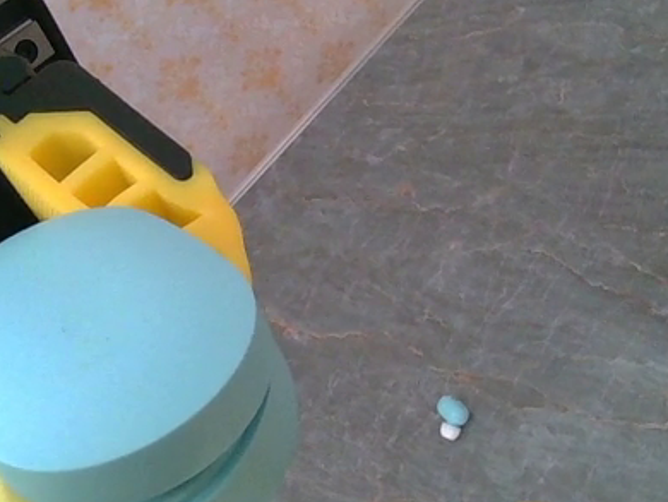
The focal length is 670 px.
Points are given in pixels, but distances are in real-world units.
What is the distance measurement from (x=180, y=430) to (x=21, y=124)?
8.2 centimetres

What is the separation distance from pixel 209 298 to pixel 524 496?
347 mm

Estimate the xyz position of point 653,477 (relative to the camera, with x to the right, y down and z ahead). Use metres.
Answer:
(0.166, 0.118, 0.355)

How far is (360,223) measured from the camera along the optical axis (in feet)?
1.877

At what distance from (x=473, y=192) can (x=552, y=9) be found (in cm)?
18.9

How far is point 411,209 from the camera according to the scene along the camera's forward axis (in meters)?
0.549

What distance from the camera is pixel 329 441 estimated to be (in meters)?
0.469

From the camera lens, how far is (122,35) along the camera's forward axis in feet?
2.104

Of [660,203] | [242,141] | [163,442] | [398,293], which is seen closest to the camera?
[163,442]

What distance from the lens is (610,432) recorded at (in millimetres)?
378

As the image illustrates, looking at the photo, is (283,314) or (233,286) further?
(283,314)

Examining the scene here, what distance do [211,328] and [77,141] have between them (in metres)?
0.064

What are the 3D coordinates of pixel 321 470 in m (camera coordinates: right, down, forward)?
(-0.009, 0.153, 0.460)

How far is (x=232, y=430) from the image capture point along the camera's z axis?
0.079 metres

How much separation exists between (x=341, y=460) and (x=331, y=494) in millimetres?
24

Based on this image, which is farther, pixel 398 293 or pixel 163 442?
pixel 398 293

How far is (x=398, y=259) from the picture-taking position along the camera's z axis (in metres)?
0.529

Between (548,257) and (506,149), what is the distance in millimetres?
111

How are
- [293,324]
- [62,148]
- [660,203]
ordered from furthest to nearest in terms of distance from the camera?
[293,324] → [660,203] → [62,148]

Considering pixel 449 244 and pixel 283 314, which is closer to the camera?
pixel 449 244

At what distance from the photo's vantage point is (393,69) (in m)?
0.666

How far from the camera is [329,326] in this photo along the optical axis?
1.734 ft

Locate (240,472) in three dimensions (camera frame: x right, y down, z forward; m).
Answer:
(-0.012, 0.028, 0.083)
